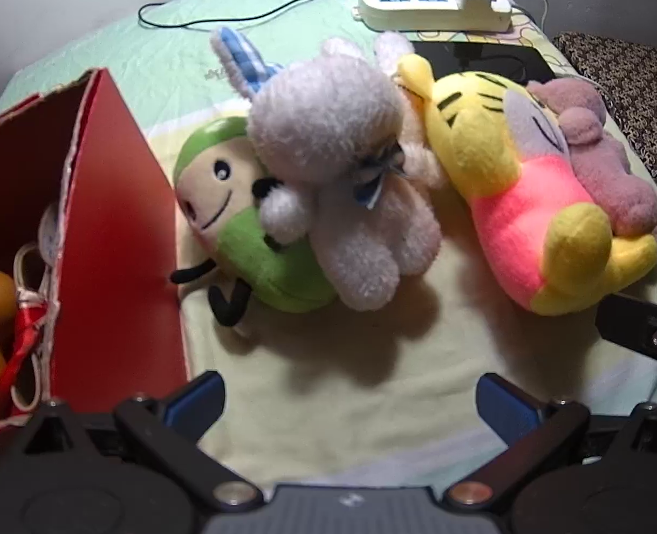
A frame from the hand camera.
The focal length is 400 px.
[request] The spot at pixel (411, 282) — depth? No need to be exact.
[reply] About 25 centimetres.
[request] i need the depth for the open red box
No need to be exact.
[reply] About 18 centimetres.
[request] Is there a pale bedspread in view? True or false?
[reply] True.
